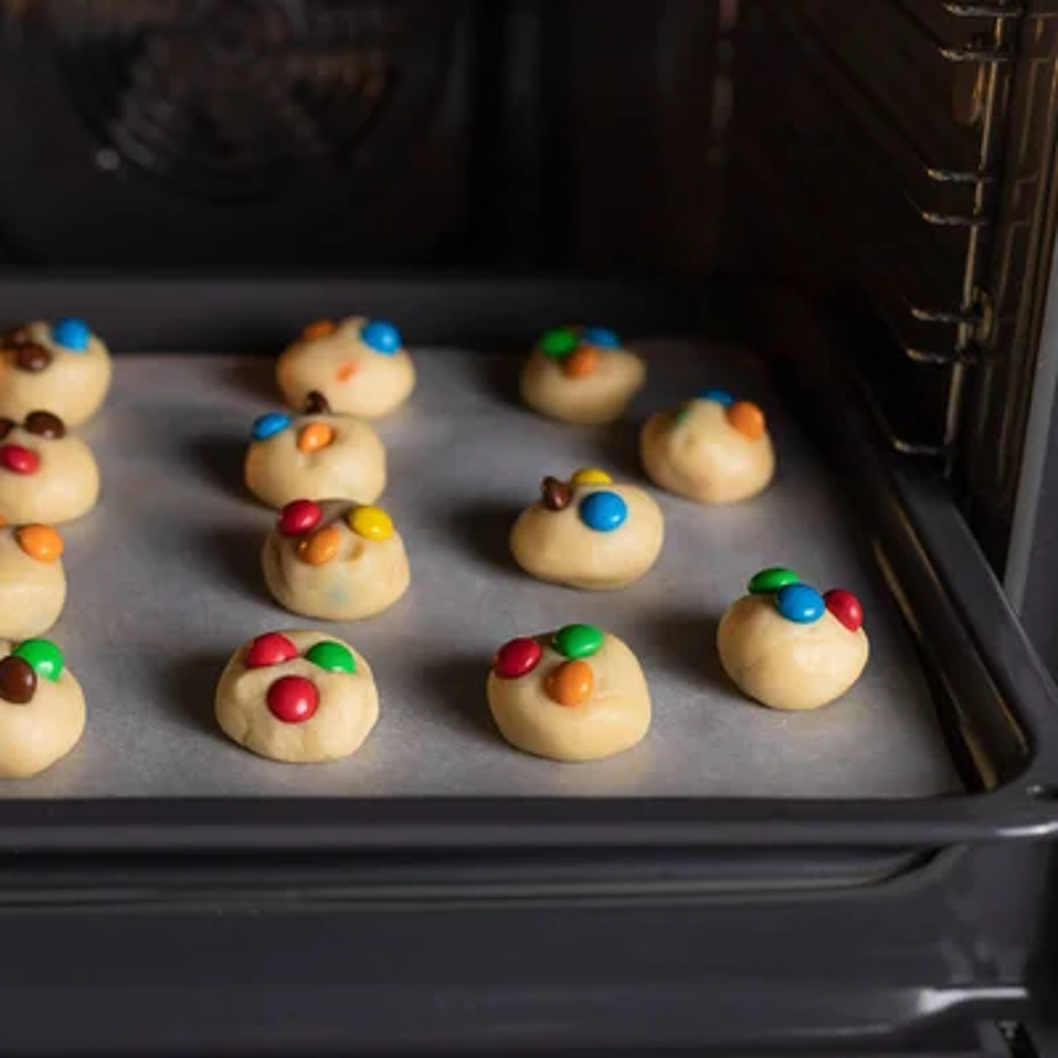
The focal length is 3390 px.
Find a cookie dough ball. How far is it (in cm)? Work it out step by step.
Pixel: (569, 694)
Edge pixels: (485, 686), (649, 704)
Span in pixels = √((649 − 485)² + (704 − 686)²) = 165 px
Real span ≈ 4.3 cm
Distance = focal length × real span ÷ span in pixels = 3390 × 4.3 ÷ 165 = 88.3 cm
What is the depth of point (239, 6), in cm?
112.1
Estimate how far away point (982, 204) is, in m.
0.92
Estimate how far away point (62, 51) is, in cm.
112.6
